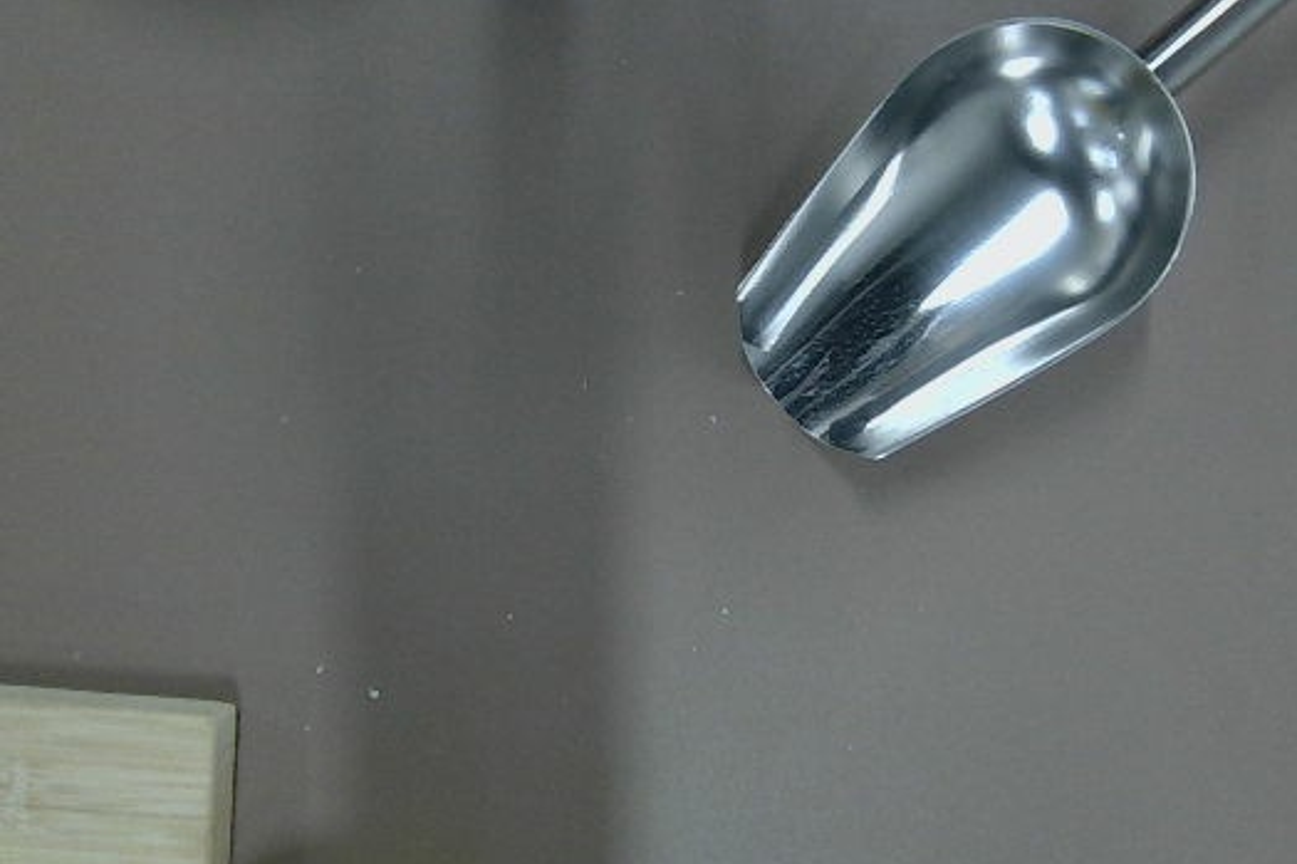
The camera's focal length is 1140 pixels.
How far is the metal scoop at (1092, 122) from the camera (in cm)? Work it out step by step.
Physical size: about 8.2 cm
Opposite edges: (993, 23), (1189, 219)
Apparent size = sqrt((1189 - 993)^2 + (219 - 23)^2) = 277 px
Depth = focal length * physical size / apparent size = 1140 * 8.2 / 277 = 33.7 cm
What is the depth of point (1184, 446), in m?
0.38
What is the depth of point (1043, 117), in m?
0.35
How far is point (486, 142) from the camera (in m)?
0.38
